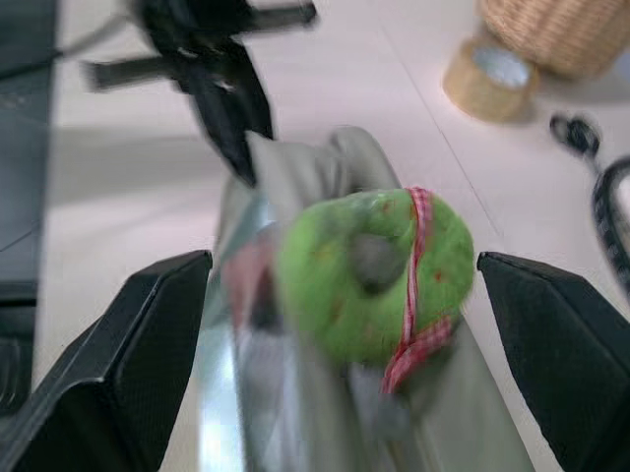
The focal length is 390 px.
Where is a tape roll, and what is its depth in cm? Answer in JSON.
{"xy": [490, 84], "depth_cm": 42.9}
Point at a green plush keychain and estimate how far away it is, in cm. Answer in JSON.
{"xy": [355, 319], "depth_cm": 11.5}
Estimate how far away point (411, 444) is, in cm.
12.1
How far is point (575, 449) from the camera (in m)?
0.066
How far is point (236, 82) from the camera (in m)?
0.195
